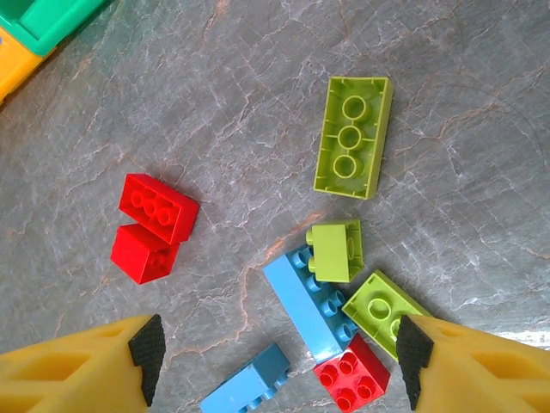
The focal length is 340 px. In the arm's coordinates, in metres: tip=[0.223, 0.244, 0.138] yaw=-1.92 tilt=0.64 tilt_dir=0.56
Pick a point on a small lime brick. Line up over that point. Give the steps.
Small lime brick: at (337, 260)
Spot straight below the gripper: (384, 248)
Gap right in the image ≈ -0.017 m
Gap up in the image ≈ -0.002 m
Image right, in the arm's axes = (cos(yaw), sin(yaw)) = (cos(-1.92), sin(-1.92)) = (-0.342, -0.940)
Image up, in the arm's axes = (-sin(yaw), cos(yaw)) = (0.940, -0.342)
Move = gap right × image right + gap up × image up = -0.017 × (-0.342, -0.940) + (-0.002) × (0.940, -0.342) = (0.004, 0.017) m
Target = tip + move = (0.223, 0.244) + (0.004, 0.017) = (0.227, 0.261) m
Distance to move = √(0.004² + 0.017²) = 0.017 m
Lined up to begin with (within 0.02 m)? 0.017 < 0.02, so yes
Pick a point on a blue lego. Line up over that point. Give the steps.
Blue lego: at (312, 303)
Spot straight below the gripper: (384, 248)
Gap right in the image ≈ -0.032 m
Gap up in the image ≈ -0.029 m
Image right, in the arm's axes = (cos(yaw), sin(yaw)) = (cos(-1.92), sin(-1.92)) = (-0.342, -0.940)
Image up, in the arm's axes = (-sin(yaw), cos(yaw)) = (0.940, -0.342)
Move = gap right × image right + gap up × image up = -0.032 × (-0.342, -0.940) + (-0.029) × (0.940, -0.342) = (-0.016, 0.040) m
Target = tip + move = (0.223, 0.244) + (-0.016, 0.040) = (0.207, 0.284) m
Distance to move = √((-0.016)² + 0.040²) = 0.043 m
Lined up to begin with (within 0.02 m)? 0.043 ≥ 0.02, so no
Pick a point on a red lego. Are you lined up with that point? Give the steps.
Red lego: at (354, 376)
Spot straight below the gripper: (384, 248)
Gap right in the image ≈ -0.011 m
Gap up in the image ≈ -0.074 m
Image right, in the arm's axes = (cos(yaw), sin(yaw)) = (cos(-1.92), sin(-1.92)) = (-0.342, -0.940)
Image up, in the arm's axes = (-sin(yaw), cos(yaw)) = (0.940, -0.342)
Move = gap right × image right + gap up × image up = -0.011 × (-0.342, -0.940) + (-0.074) × (0.940, -0.342) = (-0.066, 0.036) m
Target = tip + move = (0.223, 0.244) + (-0.066, 0.036) = (0.157, 0.280) m
Distance to move = √((-0.066)² + 0.036²) = 0.075 m
Lined up (within 0.02 m)? 0.075 ≥ 0.02, so no
